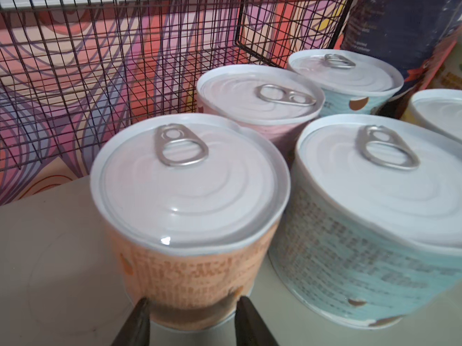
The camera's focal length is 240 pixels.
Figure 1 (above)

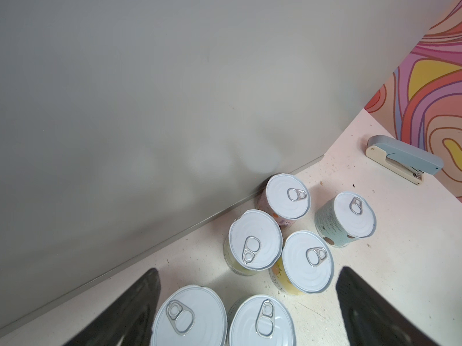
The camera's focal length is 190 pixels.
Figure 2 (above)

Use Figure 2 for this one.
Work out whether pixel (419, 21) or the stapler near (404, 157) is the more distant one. I think the stapler near (404, 157).
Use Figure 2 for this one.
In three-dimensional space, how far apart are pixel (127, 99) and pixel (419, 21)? approx 27.8 cm
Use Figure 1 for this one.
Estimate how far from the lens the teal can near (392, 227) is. Approximately 8.5 cm.
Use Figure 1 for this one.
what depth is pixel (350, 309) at Maybe 11.0 cm.
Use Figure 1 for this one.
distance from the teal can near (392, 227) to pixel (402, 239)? Around 0.5 cm.
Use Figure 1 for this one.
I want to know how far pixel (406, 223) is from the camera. I'd estimate 8.7 cm.
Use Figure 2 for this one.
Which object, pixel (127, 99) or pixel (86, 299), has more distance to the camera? I'd go with pixel (86, 299).
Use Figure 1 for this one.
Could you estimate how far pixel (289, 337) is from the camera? Estimated at 11.1 cm.
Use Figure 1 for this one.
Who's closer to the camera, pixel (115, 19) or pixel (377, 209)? Going with pixel (377, 209).
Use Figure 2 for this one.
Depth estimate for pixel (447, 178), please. 47.4 cm from the camera.
